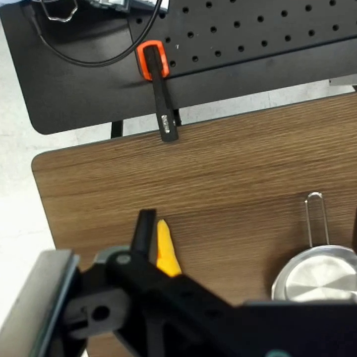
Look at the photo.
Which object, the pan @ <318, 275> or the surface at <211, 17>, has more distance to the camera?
pan @ <318, 275>

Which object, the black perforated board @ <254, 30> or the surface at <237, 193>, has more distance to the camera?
surface at <237, 193>

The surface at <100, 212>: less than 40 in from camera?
yes

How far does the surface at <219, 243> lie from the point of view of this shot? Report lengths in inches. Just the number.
18.4

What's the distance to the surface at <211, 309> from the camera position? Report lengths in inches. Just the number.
3.4

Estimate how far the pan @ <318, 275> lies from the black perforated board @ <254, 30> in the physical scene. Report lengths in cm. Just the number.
30.7

